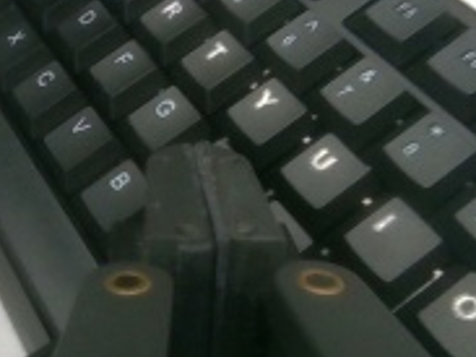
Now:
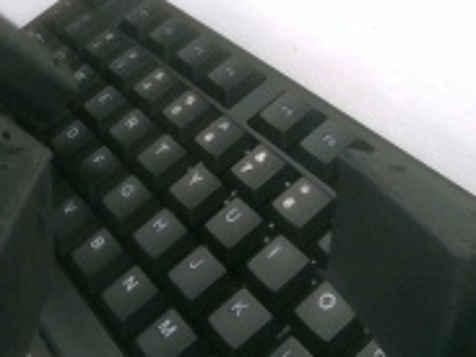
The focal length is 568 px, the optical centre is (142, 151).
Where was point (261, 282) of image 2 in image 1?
[366, 266]
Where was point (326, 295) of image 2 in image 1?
[468, 298]
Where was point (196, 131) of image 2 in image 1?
[267, 30]
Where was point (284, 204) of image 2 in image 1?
[403, 151]
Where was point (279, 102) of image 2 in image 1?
out of view
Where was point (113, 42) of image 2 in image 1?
out of view
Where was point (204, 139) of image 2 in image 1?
[281, 42]
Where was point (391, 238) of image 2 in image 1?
on the gripper
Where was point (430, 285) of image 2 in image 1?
on the gripper
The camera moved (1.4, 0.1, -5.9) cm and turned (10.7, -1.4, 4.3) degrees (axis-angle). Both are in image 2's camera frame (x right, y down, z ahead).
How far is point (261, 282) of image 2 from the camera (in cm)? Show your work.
Match in image 1: (366, 266)
Lens distortion: small
With the camera's turn undone = (366, 266) rotated by (-10.7, 1.4, -4.3) degrees = (408, 365)
Shift in x = 408 − 261 = 147 px
Pixels from centre = 408 − 142 = 266 px
Depth = (focal length × move right − pixels from centre × move ahead) / shift = (568 × 1.4 − 266 × (-5.9)) / 147 = (795.2 − (-1569.4)) / 147 = 2364.6 / 147 = 16.1 cm
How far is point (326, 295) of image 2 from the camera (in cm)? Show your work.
Match in image 1: (468, 298)
Lens distortion: small
With the camera's turn undone = (468, 298) rotated by (-10.7, 1.4, -4.3) degrees = (524, 393)
Shift in x = 524 − 326 = 198 px
Pixels from centre = 524 − 142 = 382 px
Depth = (focal length × move right − pixels from centre × move ahead) / shift = (568 × 1.4 − 382 × (-5.9)) / 198 = (795.2 − (-2253.8)) / 198 = 3049 / 198 = 15.4 cm
